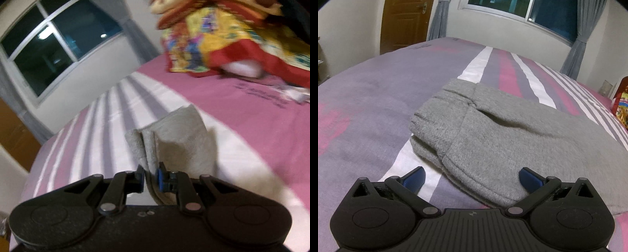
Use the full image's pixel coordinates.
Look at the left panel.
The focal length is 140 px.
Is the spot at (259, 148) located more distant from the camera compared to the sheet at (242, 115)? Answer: no
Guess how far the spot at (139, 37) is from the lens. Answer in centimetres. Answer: ~152.1 centimetres
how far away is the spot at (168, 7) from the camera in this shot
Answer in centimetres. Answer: ~43.5 centimetres
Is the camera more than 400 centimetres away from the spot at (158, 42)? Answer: no
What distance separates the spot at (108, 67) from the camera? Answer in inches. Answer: ~66.3 inches
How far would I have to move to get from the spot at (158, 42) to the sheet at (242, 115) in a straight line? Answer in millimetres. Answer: ~1820 millimetres
